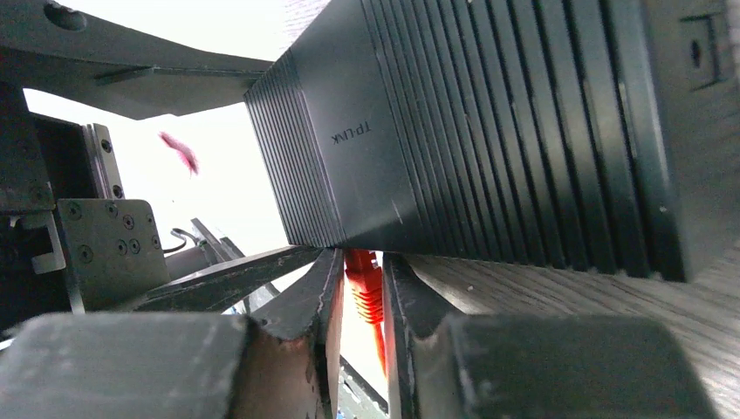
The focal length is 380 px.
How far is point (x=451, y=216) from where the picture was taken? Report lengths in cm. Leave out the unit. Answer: 8.1
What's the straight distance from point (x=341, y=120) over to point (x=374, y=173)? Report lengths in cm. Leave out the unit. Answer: 1.8
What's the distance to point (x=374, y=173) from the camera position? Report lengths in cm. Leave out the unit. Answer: 9.8
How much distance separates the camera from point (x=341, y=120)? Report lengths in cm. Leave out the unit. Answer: 10.2
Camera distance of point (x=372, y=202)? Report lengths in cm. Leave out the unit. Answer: 10.3
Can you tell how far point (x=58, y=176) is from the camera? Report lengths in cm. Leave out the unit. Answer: 14.3
